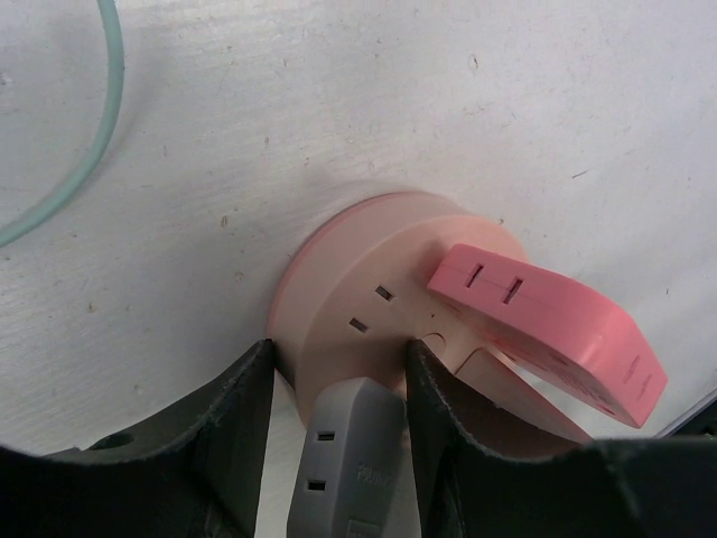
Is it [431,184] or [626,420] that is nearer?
[626,420]

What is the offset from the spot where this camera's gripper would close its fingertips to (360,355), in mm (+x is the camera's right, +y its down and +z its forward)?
(6, 2, -10)

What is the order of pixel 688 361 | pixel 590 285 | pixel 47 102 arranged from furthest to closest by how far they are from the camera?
1. pixel 688 361
2. pixel 590 285
3. pixel 47 102

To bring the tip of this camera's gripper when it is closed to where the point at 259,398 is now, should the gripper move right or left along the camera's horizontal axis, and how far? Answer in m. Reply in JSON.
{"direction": "left", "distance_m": 0.020}

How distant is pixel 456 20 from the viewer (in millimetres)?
140

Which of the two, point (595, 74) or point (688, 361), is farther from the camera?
point (688, 361)

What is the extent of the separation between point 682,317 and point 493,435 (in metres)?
0.305

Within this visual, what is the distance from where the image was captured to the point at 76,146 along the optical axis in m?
0.106

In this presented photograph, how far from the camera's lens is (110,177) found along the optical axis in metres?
0.112

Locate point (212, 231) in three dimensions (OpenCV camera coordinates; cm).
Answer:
(-4.6, -1.2, 13.0)

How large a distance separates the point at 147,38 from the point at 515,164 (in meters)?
0.135

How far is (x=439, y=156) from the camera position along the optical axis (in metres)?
0.157

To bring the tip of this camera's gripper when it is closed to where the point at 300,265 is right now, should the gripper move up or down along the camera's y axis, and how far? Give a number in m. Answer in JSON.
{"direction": "up", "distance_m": 0.027}

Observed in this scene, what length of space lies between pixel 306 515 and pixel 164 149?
10.1 centimetres

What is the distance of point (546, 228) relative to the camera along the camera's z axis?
200mm

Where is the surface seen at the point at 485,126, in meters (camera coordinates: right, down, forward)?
(0.044, -0.054, 0.161)

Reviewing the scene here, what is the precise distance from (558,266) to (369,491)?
15.1 centimetres

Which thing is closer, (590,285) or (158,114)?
(158,114)

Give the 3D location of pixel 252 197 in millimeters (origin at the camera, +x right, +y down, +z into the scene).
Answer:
(-34, -23, 132)

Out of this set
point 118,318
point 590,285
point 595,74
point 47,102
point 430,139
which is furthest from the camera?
point 590,285

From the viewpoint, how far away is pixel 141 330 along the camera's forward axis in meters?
0.131

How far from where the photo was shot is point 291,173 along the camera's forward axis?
134mm

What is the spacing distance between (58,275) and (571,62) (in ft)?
0.623

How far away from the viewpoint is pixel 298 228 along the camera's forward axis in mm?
143

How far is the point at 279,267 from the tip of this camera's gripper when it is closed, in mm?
33

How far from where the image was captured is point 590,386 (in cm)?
10.8

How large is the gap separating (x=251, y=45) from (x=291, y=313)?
76 mm
